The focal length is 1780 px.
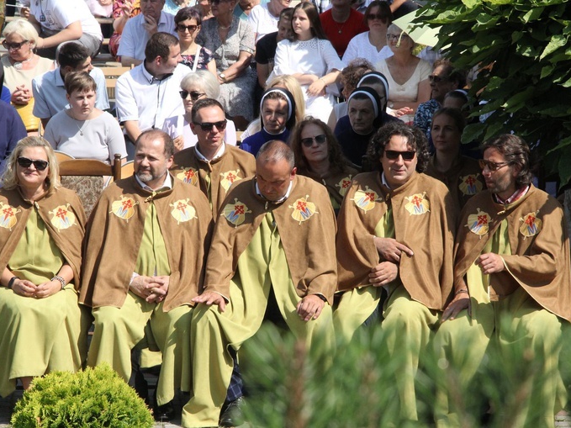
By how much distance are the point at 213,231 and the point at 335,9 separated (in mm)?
7598

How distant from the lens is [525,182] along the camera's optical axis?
11517mm

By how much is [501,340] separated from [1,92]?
14.3 metres

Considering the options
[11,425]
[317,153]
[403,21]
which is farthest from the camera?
[403,21]

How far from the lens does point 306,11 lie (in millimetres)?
18064

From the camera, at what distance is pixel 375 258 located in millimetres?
11949

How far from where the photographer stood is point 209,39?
19433 mm

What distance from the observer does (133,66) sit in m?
20.1

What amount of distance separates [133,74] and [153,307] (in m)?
5.39

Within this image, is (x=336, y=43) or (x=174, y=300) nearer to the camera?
(x=174, y=300)

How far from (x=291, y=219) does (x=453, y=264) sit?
3.84ft

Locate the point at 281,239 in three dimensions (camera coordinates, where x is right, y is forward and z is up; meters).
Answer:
(-0.03, 12.28, -0.17)

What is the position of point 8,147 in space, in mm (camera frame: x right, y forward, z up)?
(-2419, 15588, 581)

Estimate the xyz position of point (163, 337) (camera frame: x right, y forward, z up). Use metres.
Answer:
(-0.80, 11.75, -0.81)

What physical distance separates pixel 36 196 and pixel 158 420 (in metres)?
1.86

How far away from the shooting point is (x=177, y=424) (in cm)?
1149

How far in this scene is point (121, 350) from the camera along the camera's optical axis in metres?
11.4

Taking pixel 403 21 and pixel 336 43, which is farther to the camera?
pixel 336 43

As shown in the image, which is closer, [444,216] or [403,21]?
[444,216]

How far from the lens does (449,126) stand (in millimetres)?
13015

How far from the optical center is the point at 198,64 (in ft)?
61.5

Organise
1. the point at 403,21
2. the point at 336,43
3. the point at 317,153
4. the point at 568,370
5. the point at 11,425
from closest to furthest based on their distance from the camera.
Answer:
the point at 568,370, the point at 11,425, the point at 317,153, the point at 403,21, the point at 336,43

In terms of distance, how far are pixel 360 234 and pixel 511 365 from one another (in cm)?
1006
